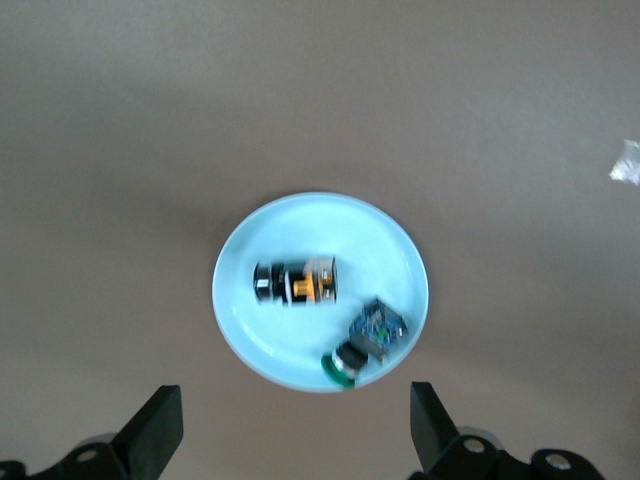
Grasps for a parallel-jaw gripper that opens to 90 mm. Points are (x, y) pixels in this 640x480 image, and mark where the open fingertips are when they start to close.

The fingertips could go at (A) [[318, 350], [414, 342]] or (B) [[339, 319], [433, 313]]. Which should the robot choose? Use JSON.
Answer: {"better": "B", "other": "off_balance"}

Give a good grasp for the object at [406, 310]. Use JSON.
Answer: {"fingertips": [[334, 314], [355, 390]]}

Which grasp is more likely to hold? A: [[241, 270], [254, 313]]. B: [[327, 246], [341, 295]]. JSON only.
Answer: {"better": "B", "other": "slips"}

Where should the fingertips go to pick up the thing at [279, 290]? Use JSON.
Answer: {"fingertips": [[251, 277], [344, 273]]}

